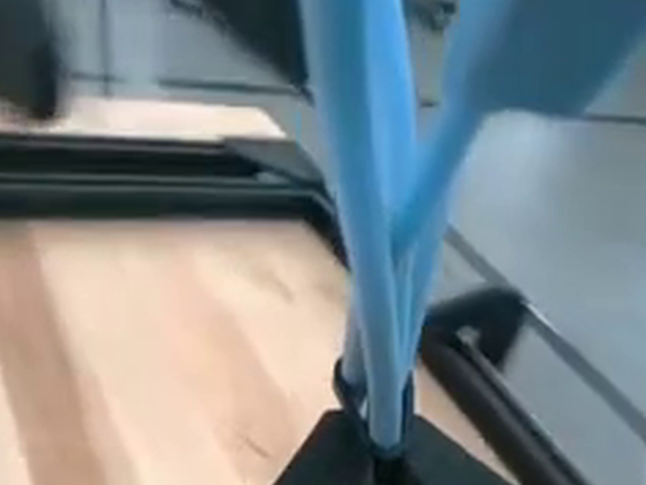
(1) Between the spot at (491, 231) and the spot at (609, 406), which is nearer the lens?
A) the spot at (609, 406) B) the spot at (491, 231)
Solution: A) the spot at (609, 406)
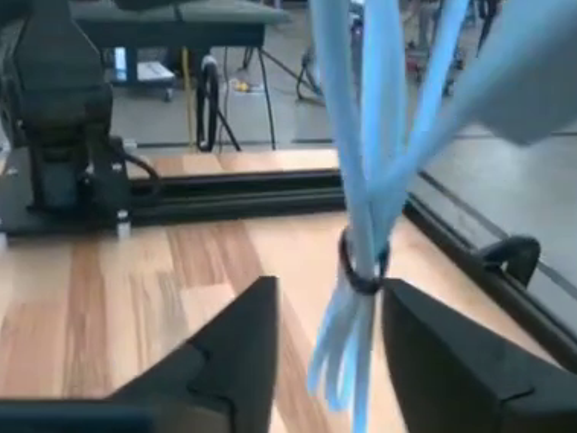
(2) Between the spot at (191, 302) and the spot at (250, 163), which is nearer the lens?
A) the spot at (250, 163) B) the spot at (191, 302)
Solution: B) the spot at (191, 302)
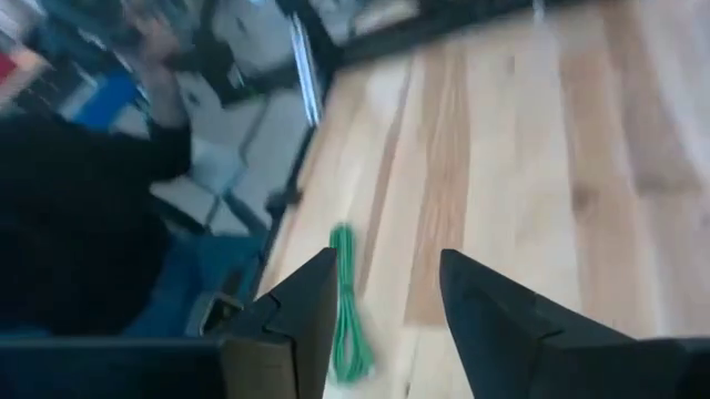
(3) Between the spot at (227, 174) and the spot at (323, 347), which is nearer the lens?
A) the spot at (323, 347) B) the spot at (227, 174)
Solution: A) the spot at (323, 347)
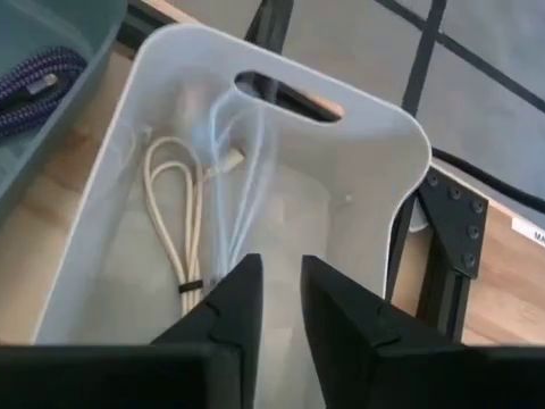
(4) Between the spot at (221, 55) and the spot at (157, 230), which is nearer the lens?
A) the spot at (157, 230) B) the spot at (221, 55)
Solution: B) the spot at (221, 55)
